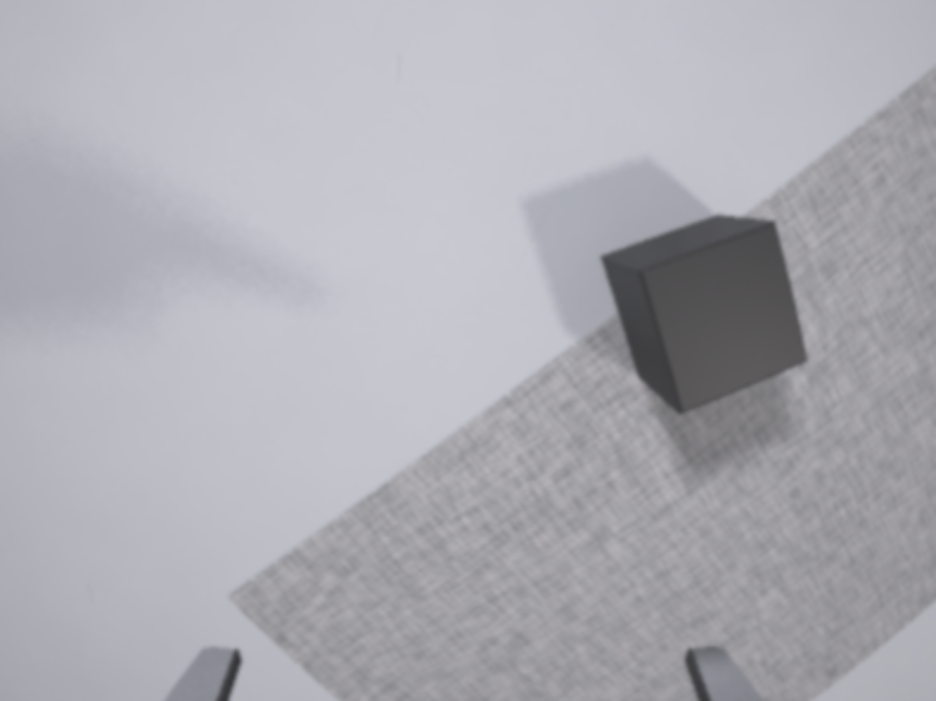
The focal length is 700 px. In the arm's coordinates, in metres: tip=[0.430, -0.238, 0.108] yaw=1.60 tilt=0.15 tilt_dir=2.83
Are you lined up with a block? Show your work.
Block: pixel (707, 309)
Where the gripper would land: (443, 433)
Offset right in the picture ≈ 0.087 m
Offset up in the picture ≈ 0.060 m
Picture right, in the arm's axes = (cos(yaw), sin(yaw)) = (cos(1.60), sin(1.60)) = (-0.029, 1.000)
Picture up, in the arm's axes = (-sin(yaw), cos(yaw)) = (-1.000, -0.029)
Move = offset right × picture right + offset up × picture up = 0.087 × (-0.029, 1.000) + 0.060 × (-1.000, -0.029) = (-0.063, 0.085) m
Target = tip + move = (0.430, -0.238) + (-0.063, 0.085) = (0.367, -0.153) m
Distance to move = √((-0.063)² + 0.085²) = 0.106 m
Lined up (within 0.02 m)? 0.106 ≥ 0.02, so no
